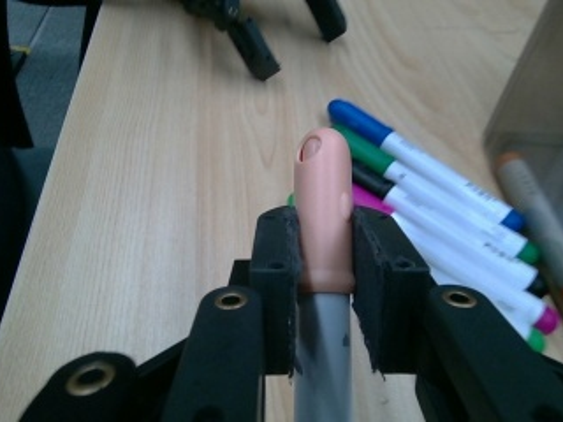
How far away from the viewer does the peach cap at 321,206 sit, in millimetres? about 99 mm
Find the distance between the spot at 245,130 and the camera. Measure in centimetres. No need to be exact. about 25 cm
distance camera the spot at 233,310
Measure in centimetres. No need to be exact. about 7 cm
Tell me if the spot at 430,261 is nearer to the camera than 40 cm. yes
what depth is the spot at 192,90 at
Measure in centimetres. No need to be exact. about 27 cm
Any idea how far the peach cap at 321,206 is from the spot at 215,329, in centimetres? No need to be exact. about 5 cm
